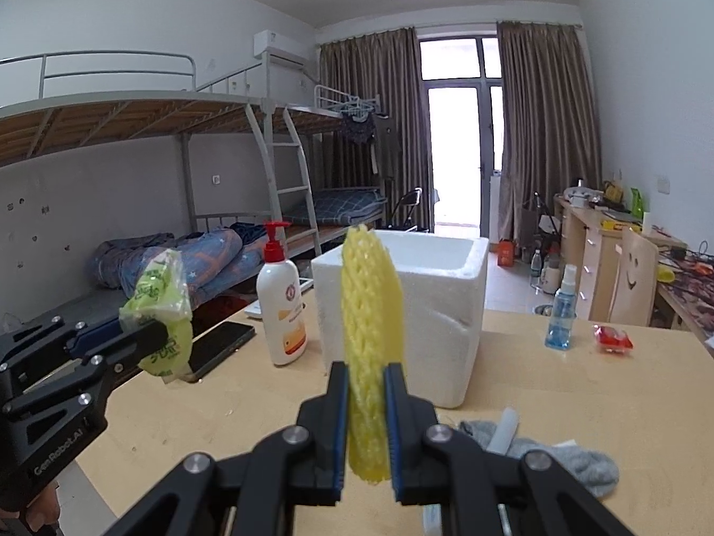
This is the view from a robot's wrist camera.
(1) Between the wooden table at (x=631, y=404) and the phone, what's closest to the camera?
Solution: The wooden table sits closer.
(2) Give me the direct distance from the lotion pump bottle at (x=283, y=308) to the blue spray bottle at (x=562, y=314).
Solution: Somewhere around 40.1 centimetres.
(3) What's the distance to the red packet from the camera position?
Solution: Close to 39.2 centimetres.
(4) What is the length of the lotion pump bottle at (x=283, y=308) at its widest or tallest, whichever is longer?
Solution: About 19.7 centimetres.
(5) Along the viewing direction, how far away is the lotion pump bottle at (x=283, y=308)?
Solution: It's roughly 42.5 centimetres from the lens.
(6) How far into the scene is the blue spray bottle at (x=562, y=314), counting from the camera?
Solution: The depth is 41.9 centimetres.
